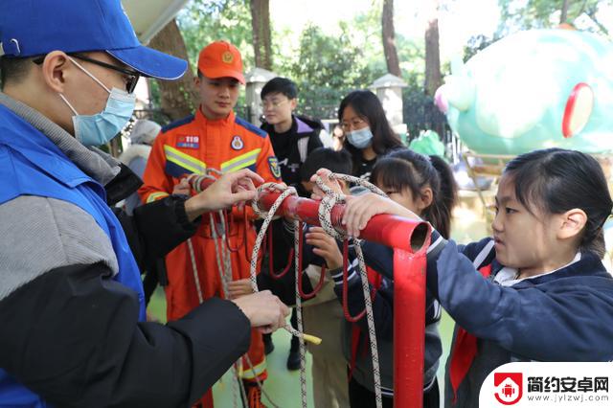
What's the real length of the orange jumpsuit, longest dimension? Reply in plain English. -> I make the orange jumpsuit about 1.27 m.
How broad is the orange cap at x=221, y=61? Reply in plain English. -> It measures about 0.19 m.
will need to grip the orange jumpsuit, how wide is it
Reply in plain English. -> 0.59 m wide.
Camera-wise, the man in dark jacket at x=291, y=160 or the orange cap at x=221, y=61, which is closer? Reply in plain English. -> It looks like the orange cap is nearer.
